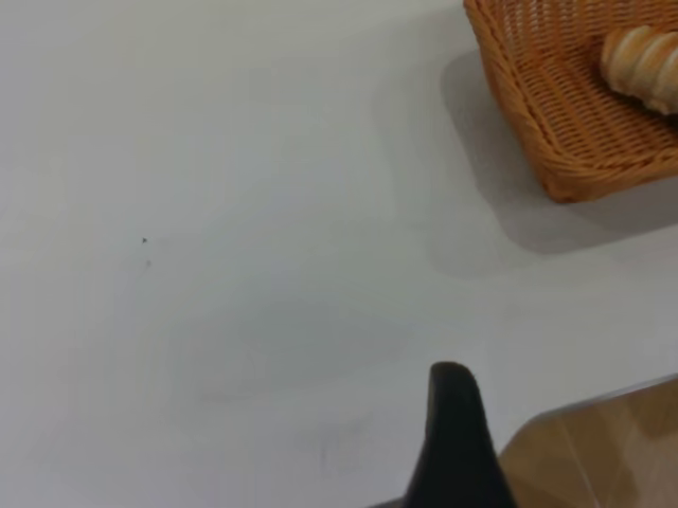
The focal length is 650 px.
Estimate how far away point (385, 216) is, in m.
0.485
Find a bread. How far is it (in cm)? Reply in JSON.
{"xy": [640, 64], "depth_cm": 47.4}
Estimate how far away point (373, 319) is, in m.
0.446
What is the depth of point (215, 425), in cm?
41.9
